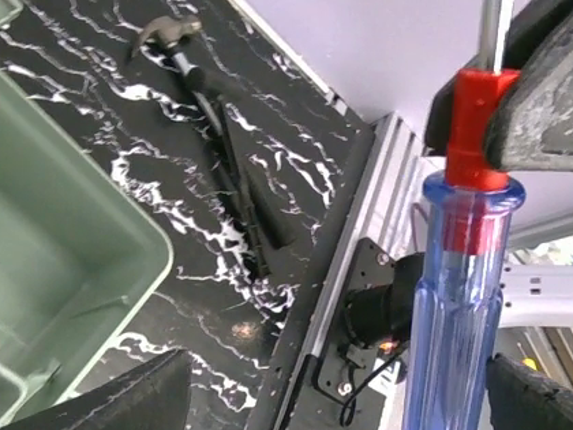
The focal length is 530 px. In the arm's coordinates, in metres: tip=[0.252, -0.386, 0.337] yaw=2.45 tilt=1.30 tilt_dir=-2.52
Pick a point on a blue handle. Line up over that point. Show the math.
Blue handle: pixel (454, 344)
Going straight down, the gripper lands at: (31, 428)
Error right in the picture ≈ 0.014 m
Error up in the picture ≈ 0.002 m
Picture right, in the arm's axes = (cos(yaw), sin(yaw)) = (cos(2.45), sin(2.45)) = (-0.770, 0.638)
Picture up, in the arm's axes = (-sin(yaw), cos(yaw)) = (-0.638, -0.770)
Move = error right × picture right + error up × picture up = 0.014 × (-0.770, 0.638) + 0.002 × (-0.638, -0.770) = (-0.012, 0.007) m
New position = tip + move = (0.252, -0.386) + (-0.012, 0.007) = (0.240, -0.379) m
Distance to move = √((-0.012)² + 0.007²) = 0.014 m
Lined up before the move (within 0.02 m)? 0.014 < 0.02, so yes
